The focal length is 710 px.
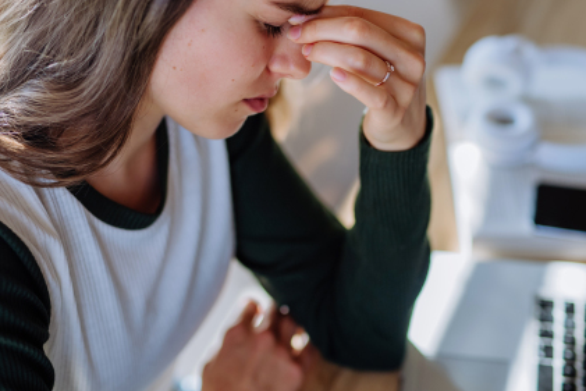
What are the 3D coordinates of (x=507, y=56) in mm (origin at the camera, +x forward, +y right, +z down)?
(1144, 352, -228)

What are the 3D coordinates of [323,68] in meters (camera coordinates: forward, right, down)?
(1.09, 0.05, -0.20)

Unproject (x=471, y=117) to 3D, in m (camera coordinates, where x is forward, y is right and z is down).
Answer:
(1.16, 0.30, -0.13)

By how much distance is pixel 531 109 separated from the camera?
118cm

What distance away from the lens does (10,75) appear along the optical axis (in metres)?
0.73

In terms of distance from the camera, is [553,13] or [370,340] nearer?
[370,340]

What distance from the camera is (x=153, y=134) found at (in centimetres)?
91

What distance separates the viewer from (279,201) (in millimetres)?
974

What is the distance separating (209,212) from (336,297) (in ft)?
0.68

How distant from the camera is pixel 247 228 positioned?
1.00 meters

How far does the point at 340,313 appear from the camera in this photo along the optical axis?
94 cm

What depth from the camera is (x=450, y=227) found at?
106 centimetres

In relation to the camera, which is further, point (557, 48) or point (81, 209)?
point (557, 48)

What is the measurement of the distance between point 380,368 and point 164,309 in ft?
0.93

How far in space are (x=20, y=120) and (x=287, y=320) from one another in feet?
1.48

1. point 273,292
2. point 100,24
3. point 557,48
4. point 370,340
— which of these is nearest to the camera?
point 100,24

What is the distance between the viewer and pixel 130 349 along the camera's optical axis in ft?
2.84

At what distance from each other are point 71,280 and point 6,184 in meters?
0.13

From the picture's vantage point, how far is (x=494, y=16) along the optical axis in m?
1.37

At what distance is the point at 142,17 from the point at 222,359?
1.51 feet

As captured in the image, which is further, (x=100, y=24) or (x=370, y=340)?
(x=370, y=340)

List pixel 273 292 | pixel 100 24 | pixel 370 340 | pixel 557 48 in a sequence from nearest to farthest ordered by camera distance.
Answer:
pixel 100 24 → pixel 370 340 → pixel 273 292 → pixel 557 48

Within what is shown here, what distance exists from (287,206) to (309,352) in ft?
0.65
